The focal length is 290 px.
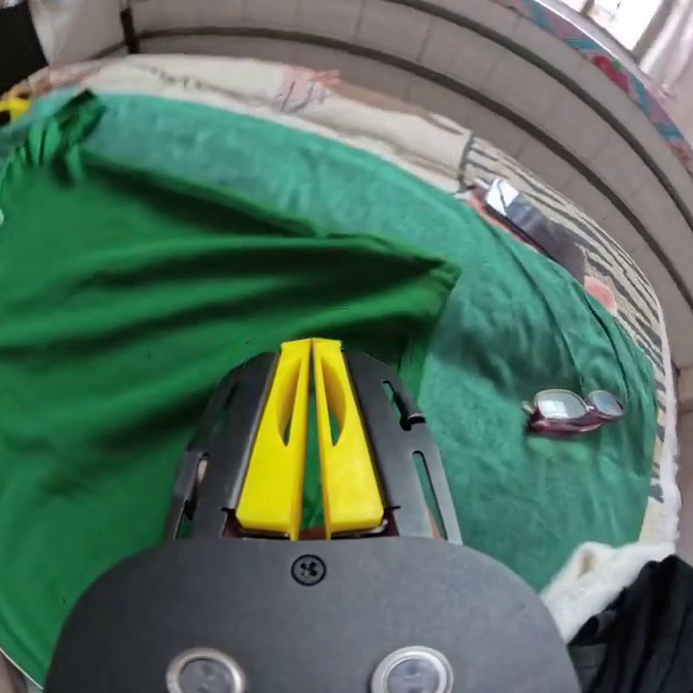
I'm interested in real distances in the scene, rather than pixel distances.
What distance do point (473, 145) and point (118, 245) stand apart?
55.7cm

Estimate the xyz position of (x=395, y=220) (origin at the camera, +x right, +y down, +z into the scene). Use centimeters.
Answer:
(5.3, -13.1, 28.4)

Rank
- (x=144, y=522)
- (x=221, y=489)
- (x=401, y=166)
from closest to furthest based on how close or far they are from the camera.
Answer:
(x=221, y=489)
(x=144, y=522)
(x=401, y=166)

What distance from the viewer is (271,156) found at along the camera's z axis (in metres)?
0.284

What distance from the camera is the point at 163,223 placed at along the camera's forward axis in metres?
0.238

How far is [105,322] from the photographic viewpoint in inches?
7.68

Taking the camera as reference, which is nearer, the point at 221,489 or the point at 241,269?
the point at 221,489

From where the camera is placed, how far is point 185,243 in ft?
0.739

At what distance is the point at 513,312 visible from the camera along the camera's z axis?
28.2cm

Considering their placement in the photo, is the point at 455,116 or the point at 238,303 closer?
the point at 238,303

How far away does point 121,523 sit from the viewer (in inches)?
5.96

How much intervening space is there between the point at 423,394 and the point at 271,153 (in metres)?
0.309

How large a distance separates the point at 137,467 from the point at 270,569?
0.657 ft

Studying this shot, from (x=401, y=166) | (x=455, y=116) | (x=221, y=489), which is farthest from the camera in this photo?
(x=455, y=116)

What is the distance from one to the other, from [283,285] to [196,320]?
80mm

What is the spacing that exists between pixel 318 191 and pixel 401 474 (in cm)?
28.9

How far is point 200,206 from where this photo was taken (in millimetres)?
243

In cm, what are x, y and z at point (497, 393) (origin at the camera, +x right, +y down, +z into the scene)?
(15.3, 4.6, 26.9)

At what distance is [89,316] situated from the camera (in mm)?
193

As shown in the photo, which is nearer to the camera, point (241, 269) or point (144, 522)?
point (144, 522)

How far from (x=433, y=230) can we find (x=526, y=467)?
10.38 inches

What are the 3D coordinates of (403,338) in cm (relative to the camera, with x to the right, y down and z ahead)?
(5.1, -0.8, 25.5)

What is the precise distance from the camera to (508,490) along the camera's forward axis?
23.7 cm
